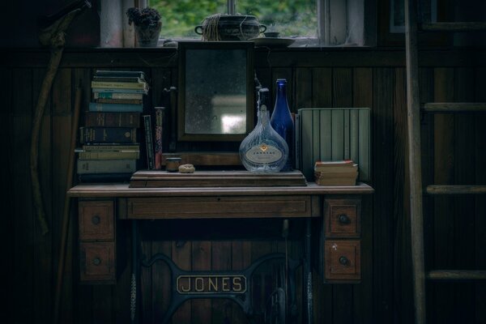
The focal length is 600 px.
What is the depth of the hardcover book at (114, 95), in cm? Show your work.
Endpoints: (93, 95), (142, 96)
Physical size ≈ 21.5 cm
Apparent size = √((142 − 93)² + (96 − 95)²) = 49 px
Depth = focal length × physical size / apparent size = 600 × 21.5 / 49 = 263.3 cm
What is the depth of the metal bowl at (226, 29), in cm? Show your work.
Endpoints: (194, 27), (266, 27)
Physical size ≈ 33.0 cm
Apparent size = 266 − 194 = 72 px
Depth = focal length × physical size / apparent size = 600 × 33.0 / 72 = 275.0 cm
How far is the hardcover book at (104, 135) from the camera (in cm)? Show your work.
Endpoints: (79, 135), (137, 135)
Physical size ≈ 24.7 cm
Apparent size = 137 − 79 = 58 px
Depth = focal length × physical size / apparent size = 600 × 24.7 / 58 = 255.5 cm
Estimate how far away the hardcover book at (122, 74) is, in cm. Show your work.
Endpoints: (94, 73), (144, 75)
Physical size ≈ 21.5 cm
Apparent size = √((144 − 94)² + (75 − 73)²) = 50 px
Depth = focal length × physical size / apparent size = 600 × 21.5 / 50 = 258.0 cm
